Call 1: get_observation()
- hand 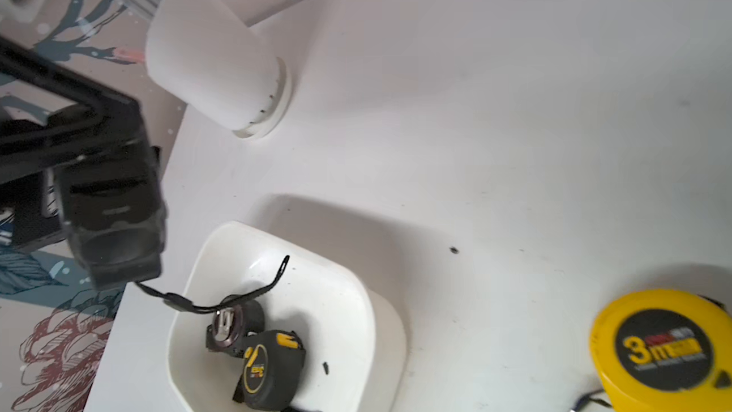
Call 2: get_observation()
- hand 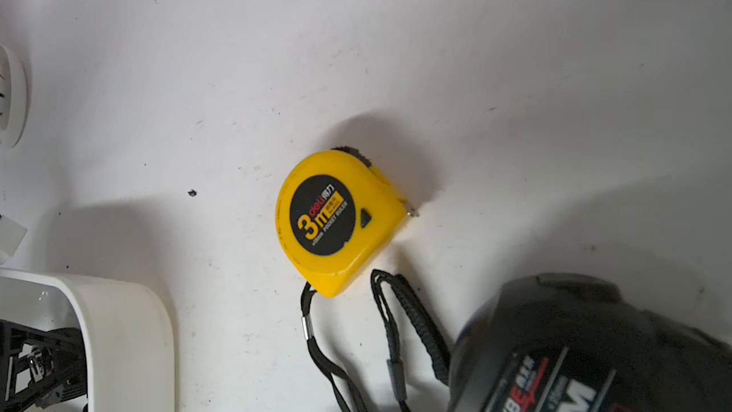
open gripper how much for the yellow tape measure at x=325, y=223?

5.7 cm

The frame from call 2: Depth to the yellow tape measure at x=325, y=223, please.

17.5 cm

